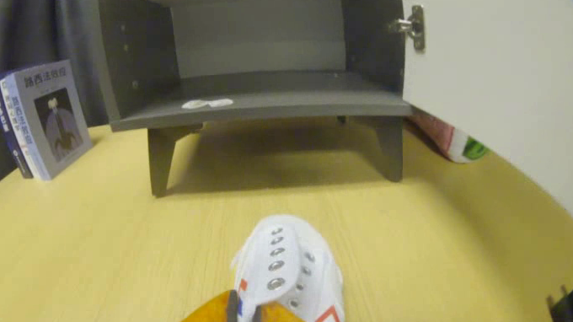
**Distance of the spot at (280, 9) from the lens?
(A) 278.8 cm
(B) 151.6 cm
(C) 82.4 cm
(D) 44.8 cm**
D

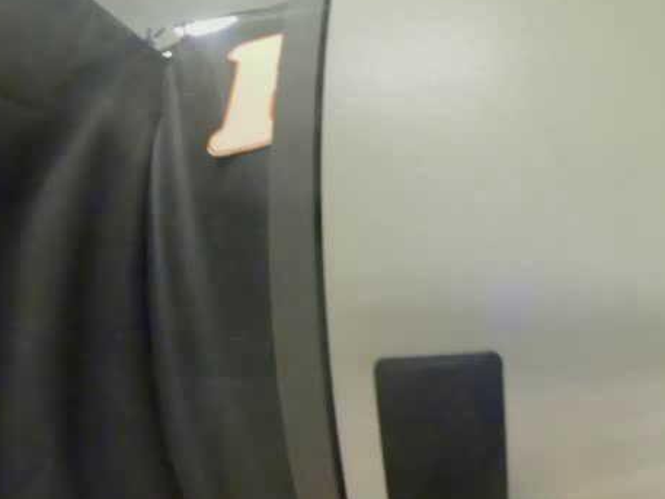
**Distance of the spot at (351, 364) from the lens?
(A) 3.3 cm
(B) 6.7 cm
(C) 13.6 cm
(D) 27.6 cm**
C

